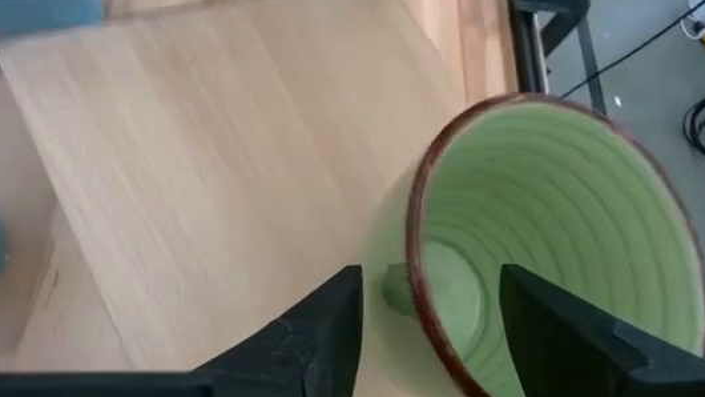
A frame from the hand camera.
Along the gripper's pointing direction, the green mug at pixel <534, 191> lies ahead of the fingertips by 4.6 cm.
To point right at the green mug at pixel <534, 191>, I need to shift 3.7 cm right and 0.8 cm up.
